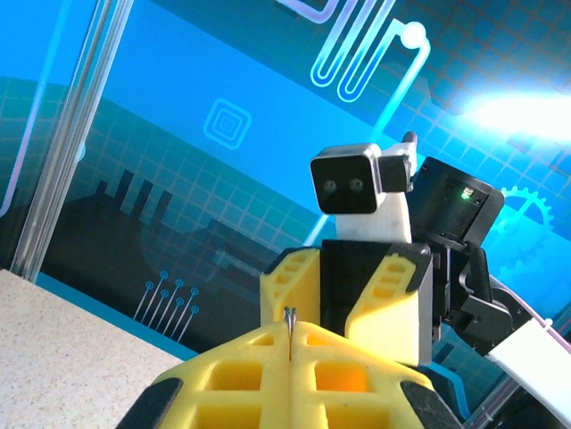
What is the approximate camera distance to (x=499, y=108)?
590 mm

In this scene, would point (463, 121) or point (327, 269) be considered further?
point (463, 121)

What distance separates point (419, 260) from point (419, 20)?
530 mm

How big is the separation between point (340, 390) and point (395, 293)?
0.097m

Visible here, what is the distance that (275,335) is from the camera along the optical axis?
0.267ft

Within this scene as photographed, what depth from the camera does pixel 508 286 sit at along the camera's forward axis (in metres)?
0.677

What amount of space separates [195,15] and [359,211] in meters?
0.539

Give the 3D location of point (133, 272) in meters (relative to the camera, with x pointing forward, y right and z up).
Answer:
(0.744, -0.327, -0.125)

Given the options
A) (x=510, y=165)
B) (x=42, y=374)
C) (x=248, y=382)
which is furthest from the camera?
(x=510, y=165)

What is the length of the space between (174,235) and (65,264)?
26.4 cm

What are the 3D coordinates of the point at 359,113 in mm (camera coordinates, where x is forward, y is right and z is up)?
(613, 132, 178)

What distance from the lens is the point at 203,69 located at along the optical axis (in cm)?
61.6

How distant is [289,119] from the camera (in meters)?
0.627

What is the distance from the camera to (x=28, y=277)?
73.2 centimetres

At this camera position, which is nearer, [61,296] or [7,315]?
[7,315]

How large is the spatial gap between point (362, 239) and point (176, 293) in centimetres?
61.4

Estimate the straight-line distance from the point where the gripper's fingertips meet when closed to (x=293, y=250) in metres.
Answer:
0.138

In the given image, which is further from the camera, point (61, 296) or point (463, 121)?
point (61, 296)

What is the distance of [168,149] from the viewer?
0.664 m

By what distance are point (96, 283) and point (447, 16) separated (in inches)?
33.50

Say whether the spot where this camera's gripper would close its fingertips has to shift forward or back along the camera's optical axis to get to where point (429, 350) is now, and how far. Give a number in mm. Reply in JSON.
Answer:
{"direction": "forward", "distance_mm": 81}

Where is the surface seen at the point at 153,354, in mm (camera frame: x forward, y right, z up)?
(708, -272, -287)

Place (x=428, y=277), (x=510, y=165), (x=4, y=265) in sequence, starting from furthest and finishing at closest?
(x=4, y=265)
(x=510, y=165)
(x=428, y=277)

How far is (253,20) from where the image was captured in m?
0.585

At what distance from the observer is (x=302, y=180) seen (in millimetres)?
658

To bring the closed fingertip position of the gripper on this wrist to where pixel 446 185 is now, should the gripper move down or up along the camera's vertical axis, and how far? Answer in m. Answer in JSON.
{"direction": "up", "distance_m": 0.056}

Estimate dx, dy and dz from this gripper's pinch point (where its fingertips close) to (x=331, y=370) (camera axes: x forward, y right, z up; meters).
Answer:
(-0.022, 0.008, 0.002)
